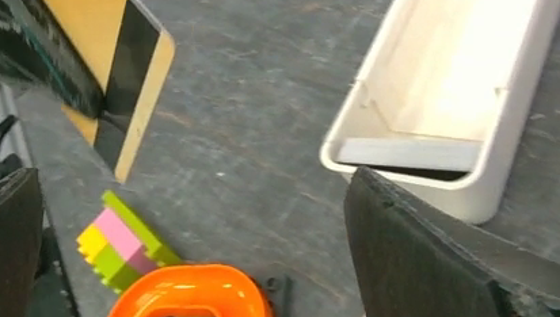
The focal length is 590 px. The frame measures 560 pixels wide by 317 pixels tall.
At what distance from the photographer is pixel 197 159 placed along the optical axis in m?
0.521

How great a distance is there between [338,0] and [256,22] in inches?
3.51

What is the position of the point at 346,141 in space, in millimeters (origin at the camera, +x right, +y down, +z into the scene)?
(41, -11, 387)

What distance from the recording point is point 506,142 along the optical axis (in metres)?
0.366

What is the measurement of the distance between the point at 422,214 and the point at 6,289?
0.082 m

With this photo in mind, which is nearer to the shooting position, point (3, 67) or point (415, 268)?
point (415, 268)

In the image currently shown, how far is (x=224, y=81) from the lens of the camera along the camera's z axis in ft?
1.869

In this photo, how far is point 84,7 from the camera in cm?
15.6

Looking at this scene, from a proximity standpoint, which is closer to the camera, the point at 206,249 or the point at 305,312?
the point at 305,312

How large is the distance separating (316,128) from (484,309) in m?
0.402

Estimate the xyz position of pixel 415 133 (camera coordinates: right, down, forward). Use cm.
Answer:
(9.4, -1.9, 43.4)

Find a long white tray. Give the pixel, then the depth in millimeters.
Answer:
(468, 42), 460 millimeters

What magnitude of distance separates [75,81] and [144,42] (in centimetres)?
3.7

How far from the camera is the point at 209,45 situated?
617mm

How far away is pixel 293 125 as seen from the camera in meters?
0.494

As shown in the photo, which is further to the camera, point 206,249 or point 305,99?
point 305,99

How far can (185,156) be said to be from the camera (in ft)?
1.738

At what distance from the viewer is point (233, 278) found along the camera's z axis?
394mm
